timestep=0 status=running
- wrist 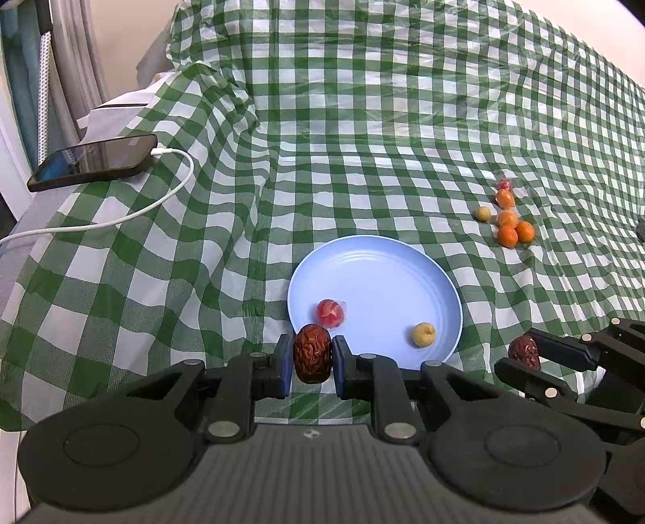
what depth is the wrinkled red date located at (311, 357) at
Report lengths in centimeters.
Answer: ~13.1 centimetres
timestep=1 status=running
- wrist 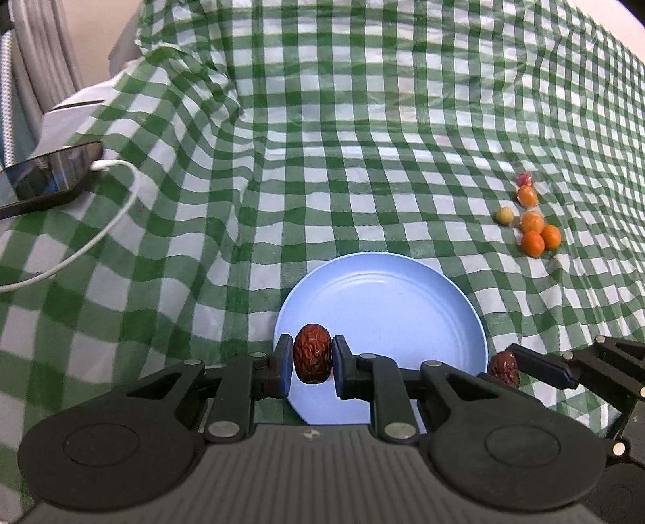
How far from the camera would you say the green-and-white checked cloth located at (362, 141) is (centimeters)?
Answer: ~48.1 centimetres
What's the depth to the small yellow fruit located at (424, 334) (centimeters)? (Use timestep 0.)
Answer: ~29.7 centimetres
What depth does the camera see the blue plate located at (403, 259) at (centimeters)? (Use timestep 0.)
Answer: ~37.7 centimetres
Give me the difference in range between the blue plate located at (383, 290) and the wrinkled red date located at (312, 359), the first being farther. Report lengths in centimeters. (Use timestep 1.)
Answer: ~17.1 centimetres
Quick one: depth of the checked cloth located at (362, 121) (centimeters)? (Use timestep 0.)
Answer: ~58.4 centimetres
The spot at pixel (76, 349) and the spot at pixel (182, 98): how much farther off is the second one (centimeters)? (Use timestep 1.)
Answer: ~18.8 centimetres
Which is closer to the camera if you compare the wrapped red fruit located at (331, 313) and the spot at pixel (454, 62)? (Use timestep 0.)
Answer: the wrapped red fruit located at (331, 313)
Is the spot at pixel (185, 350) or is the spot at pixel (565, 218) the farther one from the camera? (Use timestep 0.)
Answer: the spot at pixel (565, 218)
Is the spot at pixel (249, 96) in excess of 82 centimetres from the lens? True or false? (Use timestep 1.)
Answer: false
